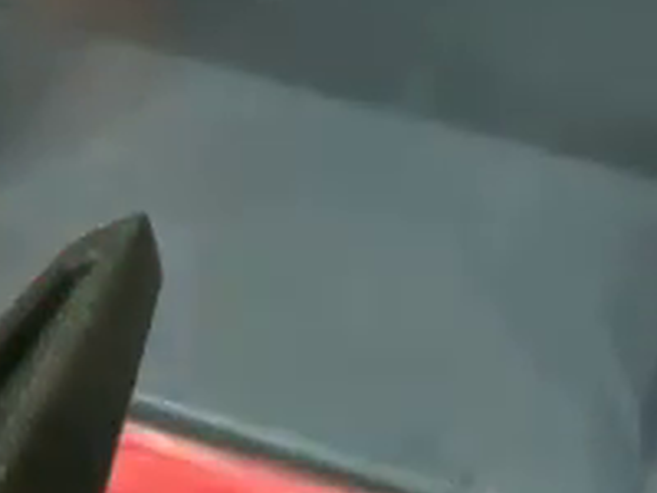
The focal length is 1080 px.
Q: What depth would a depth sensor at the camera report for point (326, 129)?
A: 15.6 inches
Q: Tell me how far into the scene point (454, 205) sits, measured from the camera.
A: 14.6 inches
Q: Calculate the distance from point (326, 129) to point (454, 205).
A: 2.3 inches
